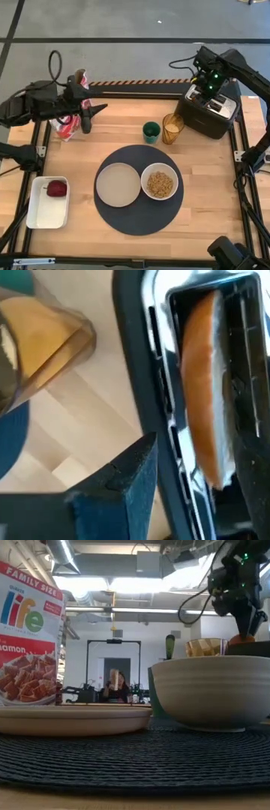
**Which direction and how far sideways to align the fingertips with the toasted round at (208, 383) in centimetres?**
Taken left-right from the claw, the toasted round at (208, 383) is located 0.5 cm to the right.

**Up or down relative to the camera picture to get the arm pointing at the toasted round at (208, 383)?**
To aim directly at the toasted round at (208, 383), the end effector must shift, in its own camera frame, up.

